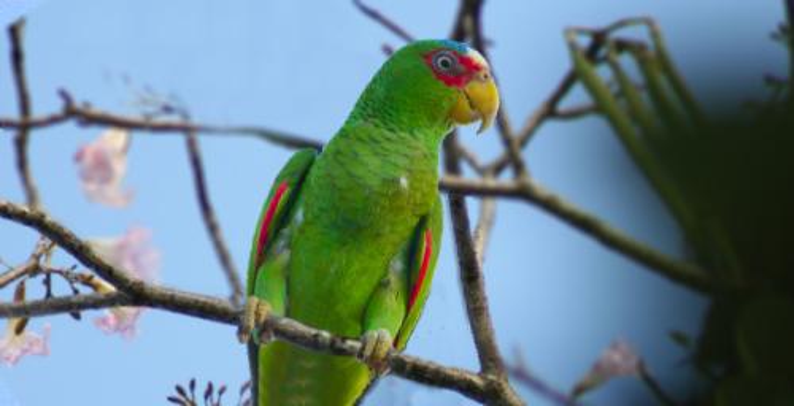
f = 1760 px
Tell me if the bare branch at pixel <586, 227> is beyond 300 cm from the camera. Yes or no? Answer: No
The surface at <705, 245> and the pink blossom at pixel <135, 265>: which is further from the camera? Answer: surface at <705, 245>
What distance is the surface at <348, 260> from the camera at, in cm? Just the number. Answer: 82.1
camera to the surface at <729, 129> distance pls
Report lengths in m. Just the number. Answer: 1.039
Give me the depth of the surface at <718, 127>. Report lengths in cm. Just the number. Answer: 103.3
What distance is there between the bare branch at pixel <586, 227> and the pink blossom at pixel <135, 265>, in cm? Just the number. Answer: 33.1
